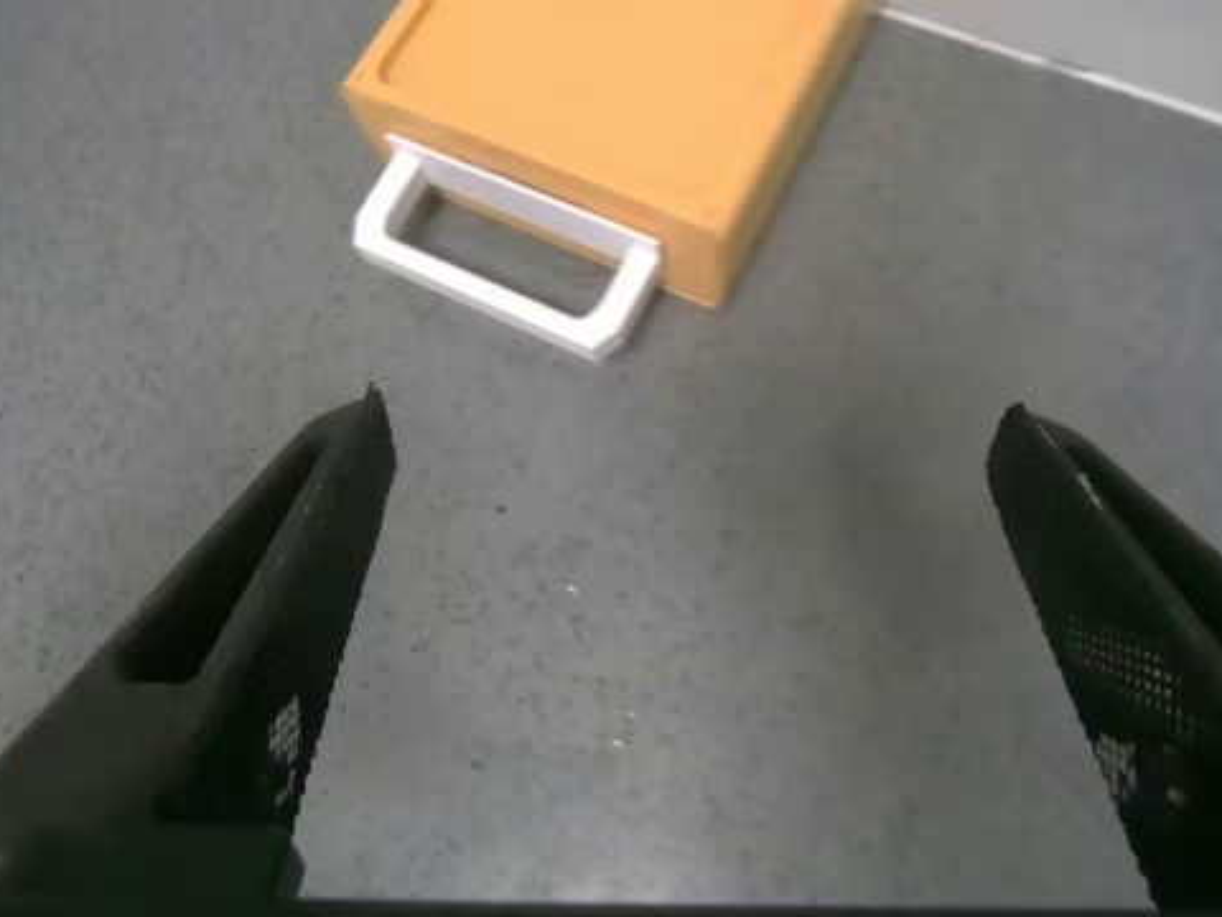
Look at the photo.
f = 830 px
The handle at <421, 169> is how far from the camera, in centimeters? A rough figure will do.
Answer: 41
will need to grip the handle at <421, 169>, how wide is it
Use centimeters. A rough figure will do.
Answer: 6
